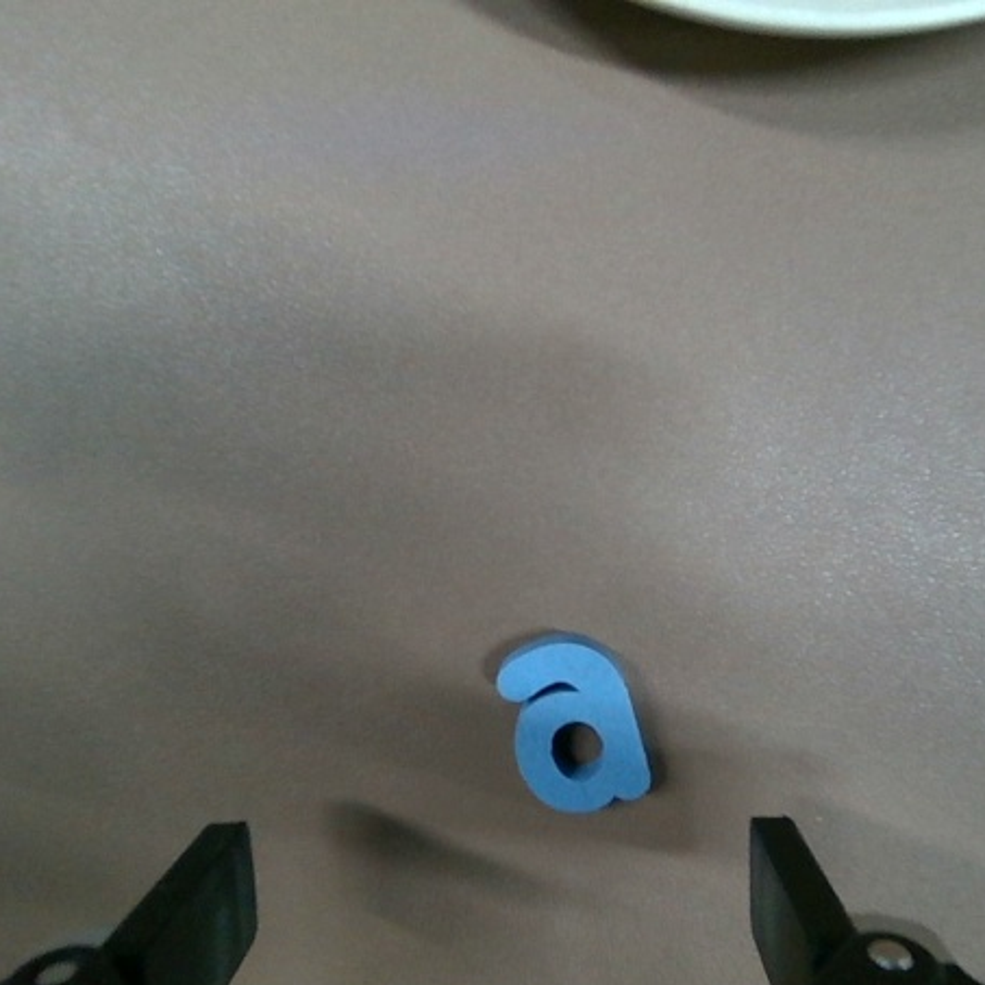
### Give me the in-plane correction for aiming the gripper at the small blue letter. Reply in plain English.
12 millimetres to the right and 31 millimetres up should do it.

